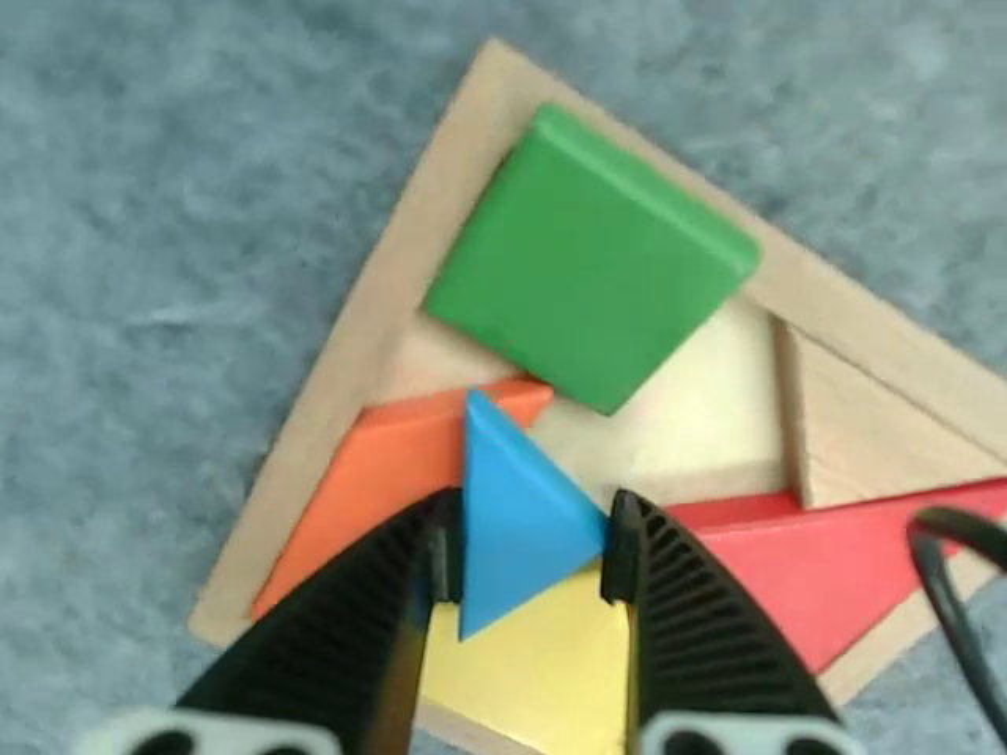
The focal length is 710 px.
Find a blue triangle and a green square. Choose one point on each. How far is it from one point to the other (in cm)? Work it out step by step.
Blue triangle: at (507, 471), depth: about 11.0 cm
Green square: at (592, 261), depth: about 9.4 cm
Offset across the image: about 3.2 cm
Depth offset = 11.0 - 9.4 = 1.6 cm
Total distance = sqrt(offset across the image^2 + depth offset^2) = sqrt(3.2^2 + 1.6^2) = 3.6 cm
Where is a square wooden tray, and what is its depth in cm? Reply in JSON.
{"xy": [472, 112], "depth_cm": 9.2}
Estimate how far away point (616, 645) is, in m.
0.131
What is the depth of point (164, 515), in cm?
12.9
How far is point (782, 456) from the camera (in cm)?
12.1
